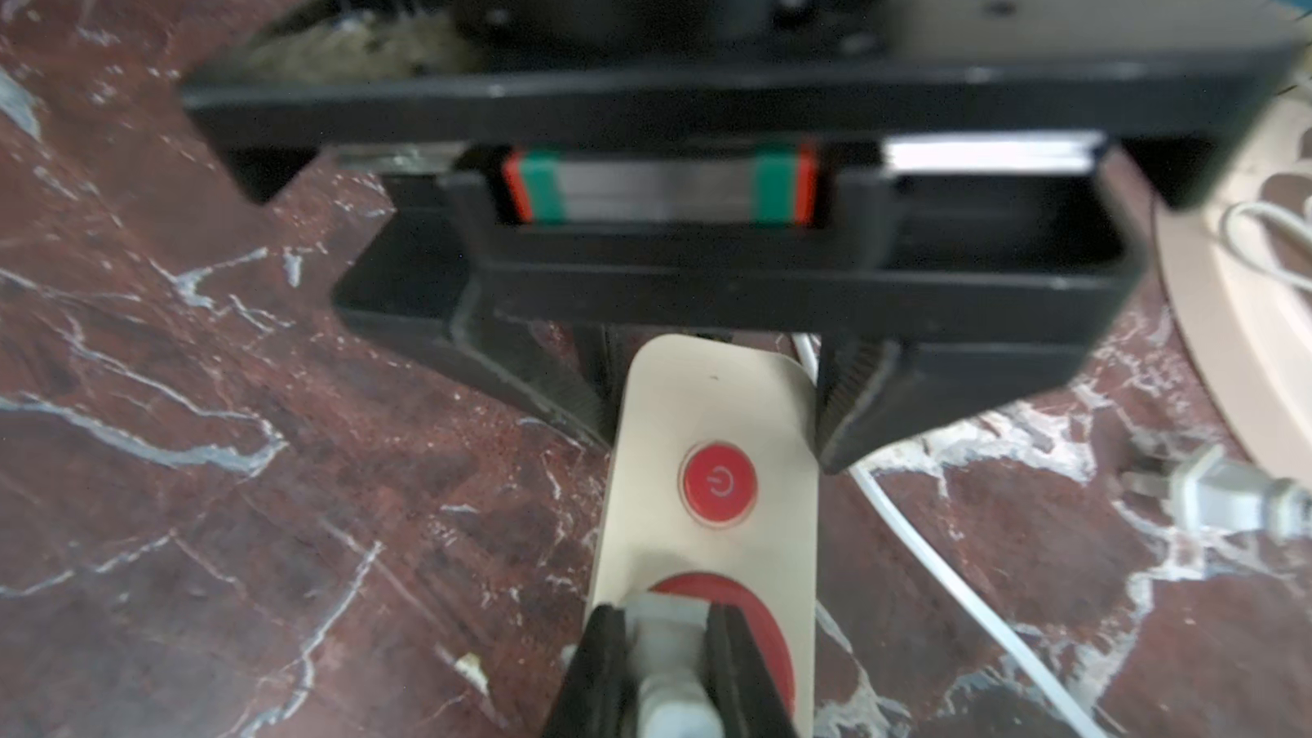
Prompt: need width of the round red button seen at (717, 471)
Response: To grasp the round red button seen at (717, 471), the gripper must open about 1.6 cm.

